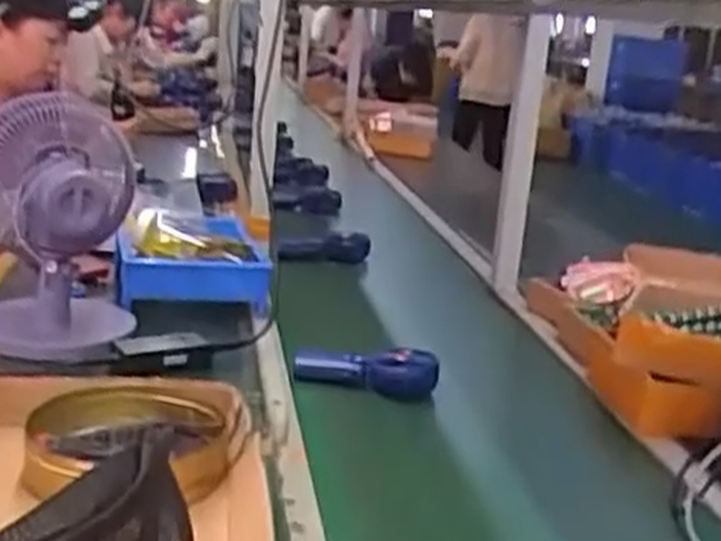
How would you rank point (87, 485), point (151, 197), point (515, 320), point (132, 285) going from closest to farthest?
1. point (87, 485)
2. point (132, 285)
3. point (151, 197)
4. point (515, 320)

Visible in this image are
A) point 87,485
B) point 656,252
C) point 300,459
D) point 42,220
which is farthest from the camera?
point 656,252

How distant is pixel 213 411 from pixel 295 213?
1157 millimetres

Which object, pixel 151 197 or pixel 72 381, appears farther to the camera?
pixel 151 197

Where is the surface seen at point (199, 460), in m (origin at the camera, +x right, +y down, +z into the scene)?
(-0.150, 0.177, 0.925)

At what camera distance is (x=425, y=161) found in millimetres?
2894

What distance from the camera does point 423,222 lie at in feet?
7.29

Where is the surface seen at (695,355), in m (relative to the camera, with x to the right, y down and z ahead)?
(0.378, 0.096, 1.128)

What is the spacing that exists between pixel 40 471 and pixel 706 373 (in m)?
0.72

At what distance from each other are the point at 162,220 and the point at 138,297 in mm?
134

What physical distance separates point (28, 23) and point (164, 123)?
1.31 m

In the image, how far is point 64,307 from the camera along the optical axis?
1.24m

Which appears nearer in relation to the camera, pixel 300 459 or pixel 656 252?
pixel 300 459

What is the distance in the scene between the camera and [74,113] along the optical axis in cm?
117.7

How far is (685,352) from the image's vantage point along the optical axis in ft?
3.70

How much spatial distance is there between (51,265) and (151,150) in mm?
1715

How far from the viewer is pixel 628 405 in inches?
48.72

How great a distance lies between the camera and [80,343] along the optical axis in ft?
3.77

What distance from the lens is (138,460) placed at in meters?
0.69

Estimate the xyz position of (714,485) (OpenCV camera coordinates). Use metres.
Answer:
(0.336, 0.204, 0.949)

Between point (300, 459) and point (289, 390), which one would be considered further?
point (289, 390)

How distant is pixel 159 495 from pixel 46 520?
0.312 feet

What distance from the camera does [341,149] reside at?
2.78 meters
